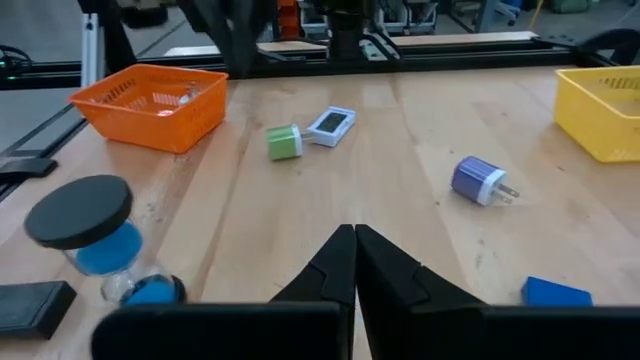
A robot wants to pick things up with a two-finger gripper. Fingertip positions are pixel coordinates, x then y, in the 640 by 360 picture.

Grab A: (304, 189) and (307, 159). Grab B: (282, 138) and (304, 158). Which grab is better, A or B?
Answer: B

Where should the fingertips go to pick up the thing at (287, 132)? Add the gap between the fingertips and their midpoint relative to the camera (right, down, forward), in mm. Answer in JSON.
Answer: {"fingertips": [[248, 155], [321, 145]], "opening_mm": 79, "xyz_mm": [-40, -33, 349]}

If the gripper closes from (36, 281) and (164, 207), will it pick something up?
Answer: Yes

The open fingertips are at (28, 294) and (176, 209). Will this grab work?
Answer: Yes

